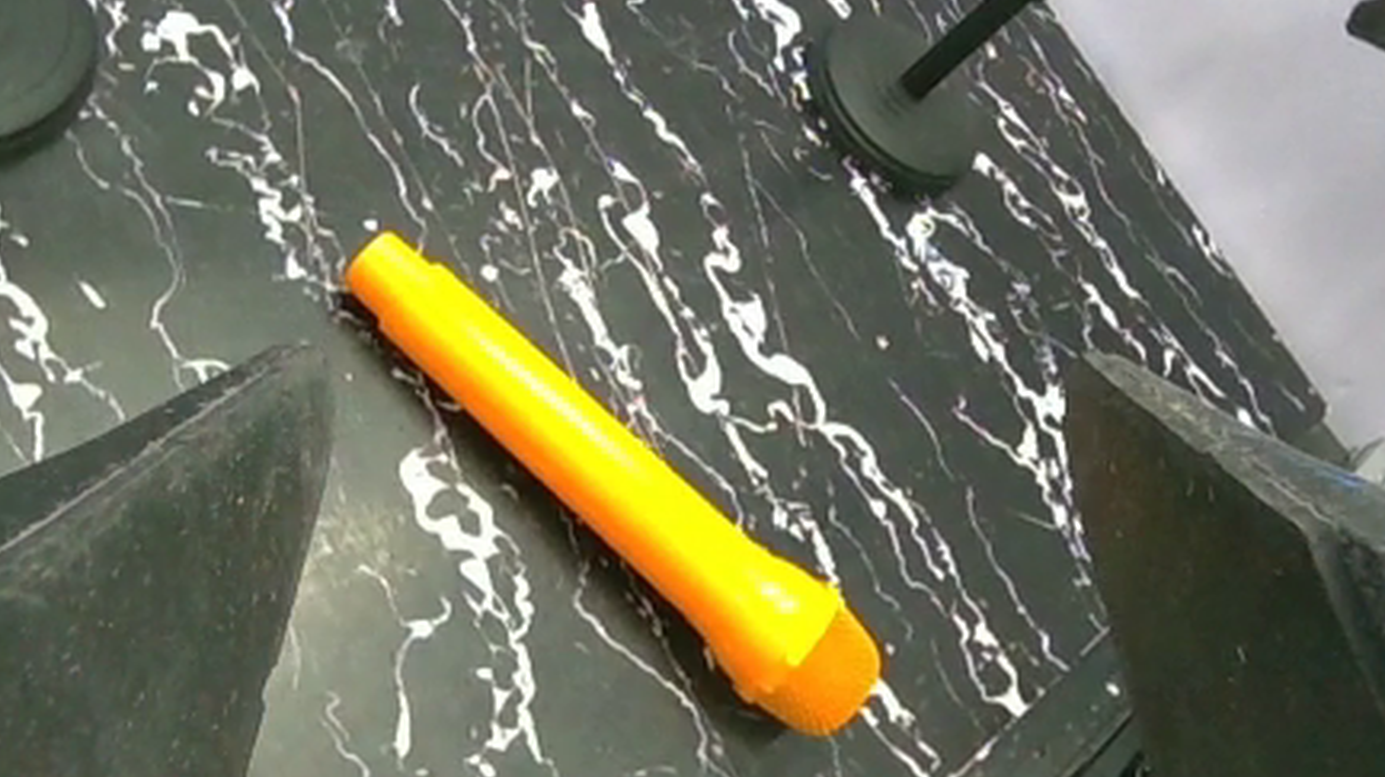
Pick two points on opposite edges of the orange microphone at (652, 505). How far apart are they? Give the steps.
True size ≈ 23.3 cm
Edges: (380, 233), (855, 708)
Apparent size = √((855 − 380)² + (708 − 233)²) = 672 px
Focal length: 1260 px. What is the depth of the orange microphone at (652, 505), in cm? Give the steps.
Depth = focal length × true size / apparent size = 1260 × 23.3 / 672 = 43.7 cm
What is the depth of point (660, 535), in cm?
42.9
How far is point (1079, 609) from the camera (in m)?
0.571
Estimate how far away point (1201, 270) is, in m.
0.781
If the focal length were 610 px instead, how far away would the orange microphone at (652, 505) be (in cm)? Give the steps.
Depth = focal length × true size / apparent size = 610 × 23.3 / 672 = 21.2 cm
